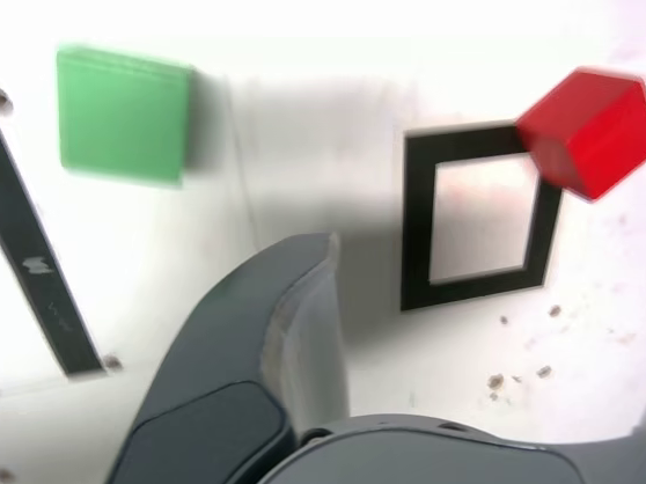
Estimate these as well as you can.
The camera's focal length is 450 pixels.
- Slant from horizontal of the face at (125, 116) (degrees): 1°
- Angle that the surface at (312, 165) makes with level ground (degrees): 0°
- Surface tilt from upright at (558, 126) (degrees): 3°
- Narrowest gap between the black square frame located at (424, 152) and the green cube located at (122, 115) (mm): 103 millimetres
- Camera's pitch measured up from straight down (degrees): 29°
